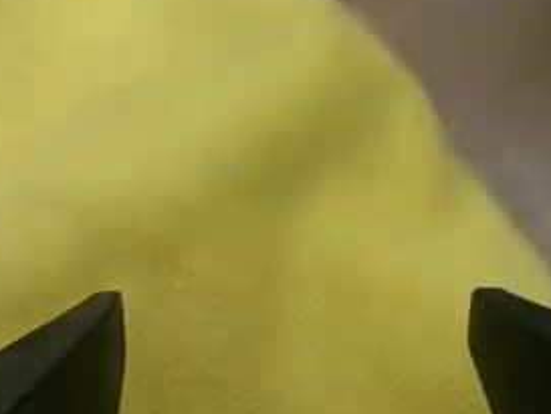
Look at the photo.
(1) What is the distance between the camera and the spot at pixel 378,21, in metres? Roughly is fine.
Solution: The camera is 0.20 m from the spot at pixel 378,21.
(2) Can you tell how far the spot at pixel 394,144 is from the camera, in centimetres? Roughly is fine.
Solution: I'd estimate 18 cm.
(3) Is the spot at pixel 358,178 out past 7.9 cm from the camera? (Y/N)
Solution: Y
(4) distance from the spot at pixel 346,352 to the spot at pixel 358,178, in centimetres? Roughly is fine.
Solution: Looks like 5 cm.
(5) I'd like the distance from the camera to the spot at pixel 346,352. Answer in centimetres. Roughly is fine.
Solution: The spot at pixel 346,352 sits about 15 cm away.
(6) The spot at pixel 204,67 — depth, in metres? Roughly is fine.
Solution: I'd estimate 0.18 m.
